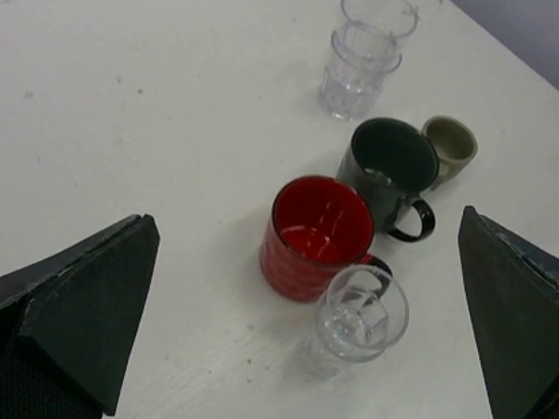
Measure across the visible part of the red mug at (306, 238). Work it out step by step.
Actual span ≈ 10.3 cm
Endpoints: (259, 255), (370, 217)
Span in the image = √((370 − 259)² + (255 − 217)²) = 117 px
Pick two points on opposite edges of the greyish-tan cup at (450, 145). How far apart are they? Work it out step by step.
Actual span ≈ 6.8 cm
Endpoints: (446, 116), (455, 174)
Span in the image = √((455 − 446)² + (174 − 116)²) = 59 px
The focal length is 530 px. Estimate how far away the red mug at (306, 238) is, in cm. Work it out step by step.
Depth = focal length × actual span / span in the image = 530 × 10.3 / 117 = 46.7 cm
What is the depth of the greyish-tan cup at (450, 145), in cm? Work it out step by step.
Depth = focal length × actual span / span in the image = 530 × 6.8 / 59 = 61.1 cm
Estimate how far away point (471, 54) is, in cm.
78.8
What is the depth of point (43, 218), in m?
0.461
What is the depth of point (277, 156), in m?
0.574
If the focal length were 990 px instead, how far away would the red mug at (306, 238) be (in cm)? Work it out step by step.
Depth = focal length × actual span / span in the image = 990 × 10.3 / 117 = 87.2 cm
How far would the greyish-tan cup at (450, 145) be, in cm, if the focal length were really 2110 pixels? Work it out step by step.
Depth = focal length × actual span / span in the image = 2110 × 6.8 / 59 = 243.2 cm
